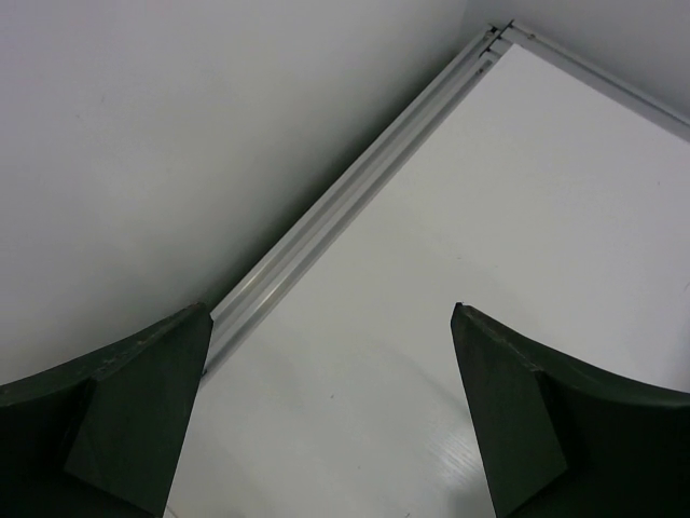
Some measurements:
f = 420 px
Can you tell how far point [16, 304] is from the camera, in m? 0.320m
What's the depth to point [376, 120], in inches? 25.0in
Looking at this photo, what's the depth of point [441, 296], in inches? 18.2in
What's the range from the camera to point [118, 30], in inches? 9.9in
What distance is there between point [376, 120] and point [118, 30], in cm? 43.1cm
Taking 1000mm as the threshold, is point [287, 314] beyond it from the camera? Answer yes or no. no
